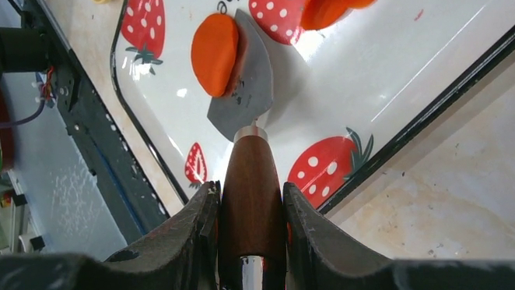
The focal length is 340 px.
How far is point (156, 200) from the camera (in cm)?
38.4
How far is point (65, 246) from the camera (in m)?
0.641
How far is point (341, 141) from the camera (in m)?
0.208
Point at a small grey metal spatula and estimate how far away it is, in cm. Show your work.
Pixel: (237, 109)
Endpoints: (230, 140), (260, 37)
Apparent size = sqrt((260 - 230)^2 + (140 - 37)^2) = 107 px
Real size: about 8.1 cm
Depth = focal length * real size / apparent size = 340 * 8.1 / 107 = 25.7 cm
